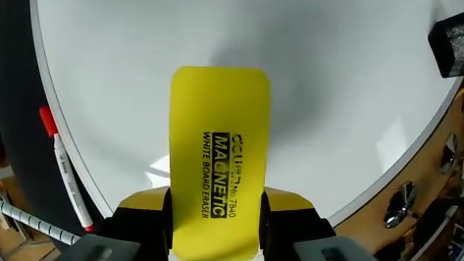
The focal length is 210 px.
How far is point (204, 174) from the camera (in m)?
0.089
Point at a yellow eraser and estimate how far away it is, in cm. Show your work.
Location: (218, 105)
Edge pixels: (170, 163), (265, 165)
Size in the image = sqrt((265 - 170)^2 + (165 - 163)^2) = 95 px
Physical size: about 4.3 cm
Distance = focal length * physical size / size in the image = 210 * 4.3 / 95 = 9.5 cm
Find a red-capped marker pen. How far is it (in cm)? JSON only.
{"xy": [77, 199], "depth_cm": 17.9}
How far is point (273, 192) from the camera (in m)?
0.091
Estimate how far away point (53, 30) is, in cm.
18.8
